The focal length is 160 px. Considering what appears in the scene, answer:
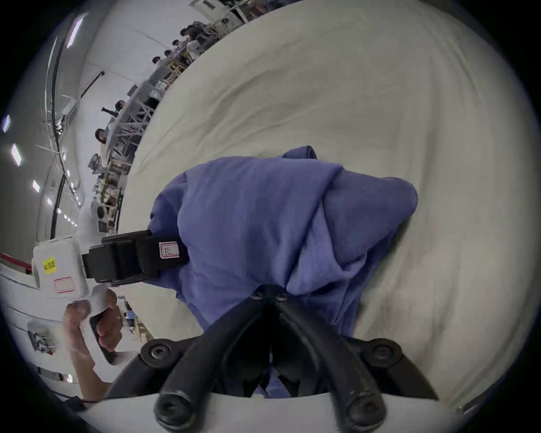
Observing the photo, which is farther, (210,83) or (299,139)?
(210,83)

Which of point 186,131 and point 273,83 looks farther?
point 186,131

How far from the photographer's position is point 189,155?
246 millimetres

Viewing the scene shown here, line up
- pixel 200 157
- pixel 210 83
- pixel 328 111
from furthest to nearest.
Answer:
pixel 210 83 → pixel 200 157 → pixel 328 111

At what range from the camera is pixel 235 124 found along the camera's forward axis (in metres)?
0.192

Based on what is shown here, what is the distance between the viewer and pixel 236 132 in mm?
187

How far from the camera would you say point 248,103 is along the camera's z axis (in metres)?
0.190

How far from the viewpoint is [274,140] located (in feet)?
0.500

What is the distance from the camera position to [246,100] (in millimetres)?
194

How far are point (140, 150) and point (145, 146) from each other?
14.2 cm

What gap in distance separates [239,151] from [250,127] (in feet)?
0.113

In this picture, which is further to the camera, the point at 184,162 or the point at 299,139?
the point at 184,162

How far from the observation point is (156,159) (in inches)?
14.40

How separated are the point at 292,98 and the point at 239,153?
0.295ft

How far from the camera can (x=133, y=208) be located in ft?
1.437

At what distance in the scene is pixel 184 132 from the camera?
28.9 centimetres

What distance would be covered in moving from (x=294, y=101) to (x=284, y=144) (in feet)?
0.197

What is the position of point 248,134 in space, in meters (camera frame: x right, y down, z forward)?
(-0.027, -0.099, 0.175)

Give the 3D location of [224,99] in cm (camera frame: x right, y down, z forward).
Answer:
(-8.3, -20.8, 22.9)

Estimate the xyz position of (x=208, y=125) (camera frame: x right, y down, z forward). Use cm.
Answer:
(-10.7, -15.6, 23.4)

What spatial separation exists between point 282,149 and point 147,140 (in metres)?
0.788

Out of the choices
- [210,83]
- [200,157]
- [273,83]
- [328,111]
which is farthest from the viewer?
[210,83]
